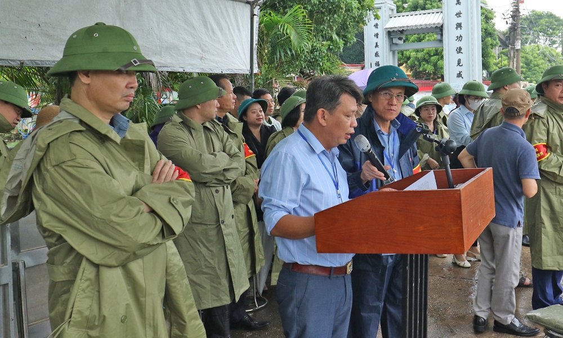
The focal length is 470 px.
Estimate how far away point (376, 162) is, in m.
2.29
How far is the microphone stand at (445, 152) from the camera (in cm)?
210.2
